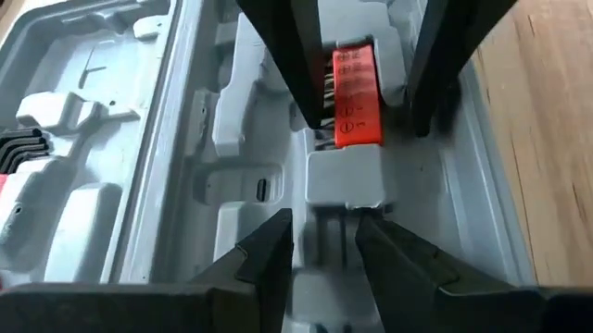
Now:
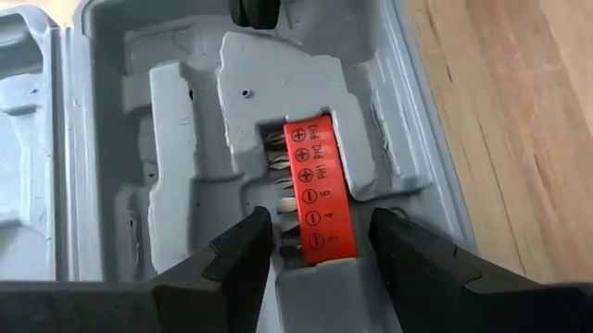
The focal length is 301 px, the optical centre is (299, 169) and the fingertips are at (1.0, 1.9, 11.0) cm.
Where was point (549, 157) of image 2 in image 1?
[589, 185]
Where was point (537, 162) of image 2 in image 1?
[575, 192]
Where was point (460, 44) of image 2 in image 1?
[506, 73]
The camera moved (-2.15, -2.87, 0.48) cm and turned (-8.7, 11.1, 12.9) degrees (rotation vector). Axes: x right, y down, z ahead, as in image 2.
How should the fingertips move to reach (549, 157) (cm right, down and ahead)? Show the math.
Match in image 1: (589, 185)
Lens distortion: small
With the camera's turn undone = (589, 185) rotated by (8.7, -11.1, -12.9) degrees = (489, 89)
Disparity in y = 89 - 157 = -68 px
Pixels from centre = 89 - 169 = -80 px
Depth = (focal length * move down - pixels from centre * move ahead) / disparity = (301 * (-2.87) - (-80) * 0.48) / (-68) = (-863.87 - (-38.4)) / (-68) = -825.47 / (-68) = 12.1 cm
Right of the camera: about 10.2 cm
Down from the camera: about -0.5 cm
From the fingertips = (right, down, depth) - fingertips = (10.2, -0.5, 12.1) - (1.0, 1.9, 11.0) = (9.2, -2.4, 1.1) cm
If I closed now, would that point be between the fingertips? no
